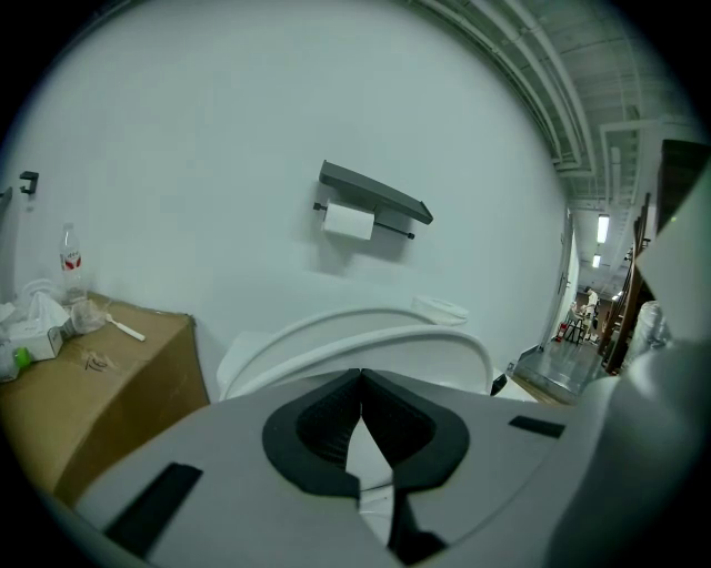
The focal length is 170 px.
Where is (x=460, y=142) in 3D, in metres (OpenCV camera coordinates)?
(0.384, -0.535, 0.452)

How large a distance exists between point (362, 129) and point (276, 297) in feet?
1.63

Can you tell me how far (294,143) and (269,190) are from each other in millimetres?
131

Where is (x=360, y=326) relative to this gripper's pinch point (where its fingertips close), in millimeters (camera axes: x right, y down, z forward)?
(-5, -14, 47)

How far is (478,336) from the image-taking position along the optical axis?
0.74 m

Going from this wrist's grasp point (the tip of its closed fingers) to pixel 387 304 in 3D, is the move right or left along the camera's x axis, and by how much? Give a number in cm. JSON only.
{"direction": "right", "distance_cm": 8.3}

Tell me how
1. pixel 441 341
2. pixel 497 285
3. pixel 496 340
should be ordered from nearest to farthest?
pixel 441 341
pixel 497 285
pixel 496 340

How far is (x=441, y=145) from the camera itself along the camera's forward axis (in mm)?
432

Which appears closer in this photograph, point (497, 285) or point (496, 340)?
point (497, 285)

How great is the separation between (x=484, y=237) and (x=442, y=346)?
700 mm

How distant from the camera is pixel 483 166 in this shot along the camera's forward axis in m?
0.51

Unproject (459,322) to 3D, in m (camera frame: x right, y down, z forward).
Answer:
(0.159, 0.057, 0.235)

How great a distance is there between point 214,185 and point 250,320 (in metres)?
0.34

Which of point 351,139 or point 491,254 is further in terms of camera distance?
point 491,254

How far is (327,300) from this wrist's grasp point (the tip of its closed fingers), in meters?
0.34

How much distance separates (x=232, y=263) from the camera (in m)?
0.34

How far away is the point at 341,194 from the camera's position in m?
0.38

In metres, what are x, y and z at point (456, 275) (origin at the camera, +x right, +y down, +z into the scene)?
(0.371, -0.038, 0.579)

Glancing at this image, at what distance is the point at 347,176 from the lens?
32.2 centimetres

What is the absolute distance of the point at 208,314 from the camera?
0.34 metres

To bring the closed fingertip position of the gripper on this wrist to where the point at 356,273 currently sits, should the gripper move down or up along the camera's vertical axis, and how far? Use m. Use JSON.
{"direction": "up", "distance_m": 0.086}

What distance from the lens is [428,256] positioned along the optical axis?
0.52 metres

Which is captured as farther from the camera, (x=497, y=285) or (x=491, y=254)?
(x=497, y=285)

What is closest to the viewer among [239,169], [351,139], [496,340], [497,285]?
[239,169]

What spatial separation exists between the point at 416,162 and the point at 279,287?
0.52m

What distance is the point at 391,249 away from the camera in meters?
0.47

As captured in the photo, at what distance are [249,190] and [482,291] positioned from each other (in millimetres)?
922
